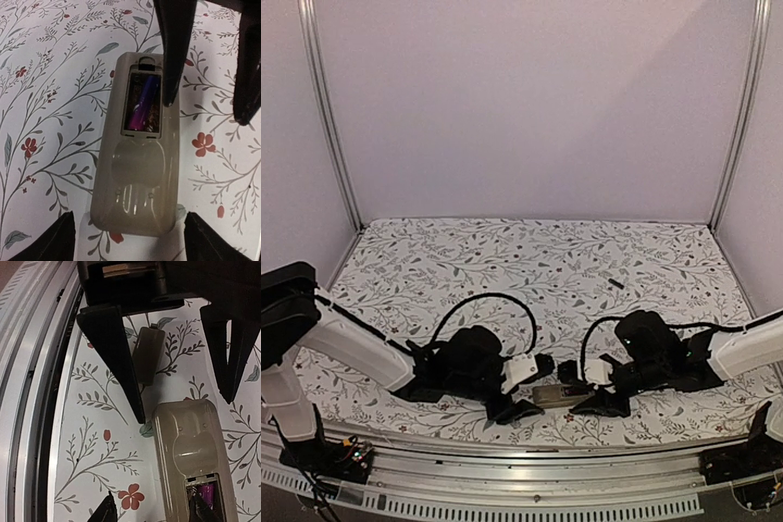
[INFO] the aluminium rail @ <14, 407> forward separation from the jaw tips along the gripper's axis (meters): 0.071
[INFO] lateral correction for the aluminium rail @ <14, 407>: left
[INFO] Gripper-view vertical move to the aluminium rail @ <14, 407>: up
